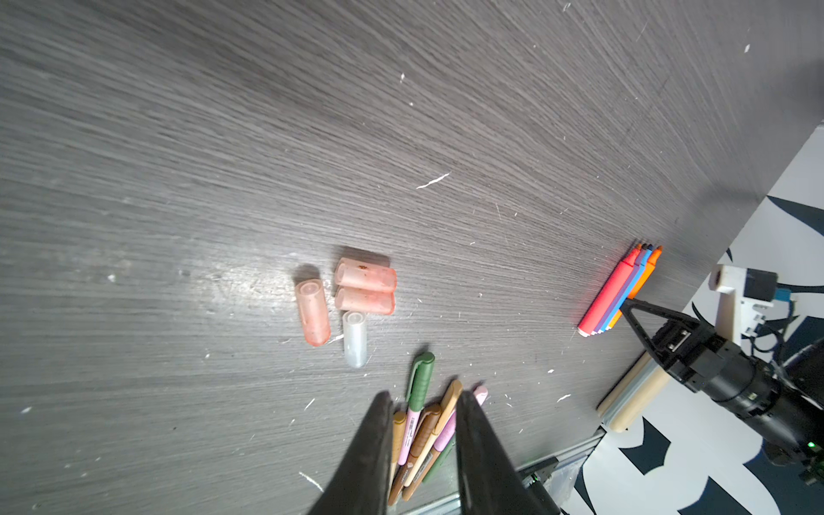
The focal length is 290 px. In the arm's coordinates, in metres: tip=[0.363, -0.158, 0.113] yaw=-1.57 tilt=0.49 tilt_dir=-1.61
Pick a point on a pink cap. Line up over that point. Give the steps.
Pink cap: pixel (310, 294)
Spot straight below the gripper: (343, 270)
Error right in the picture ≈ -0.020 m
Error up in the picture ≈ -0.007 m
Picture right, in the arm's axes = (cos(yaw), sin(yaw)) = (cos(-1.57), sin(-1.57)) = (0.001, -1.000)
Picture up, in the arm's axes = (-sin(yaw), cos(yaw)) = (1.000, 0.001)
Move = error right * picture right + error up * picture up = -0.020 * (0.001, -1.000) + (-0.007) * (1.000, 0.001) = (-0.007, 0.020) m
Goal = tip + move = (0.363, -0.158) + (-0.007, 0.020) = (0.356, -0.138) m
Length of the move = sqrt((-0.007)^2 + 0.020^2) = 0.021 m
Already lined up (within 0.02 m)? 0.021 >= 0.02, so no
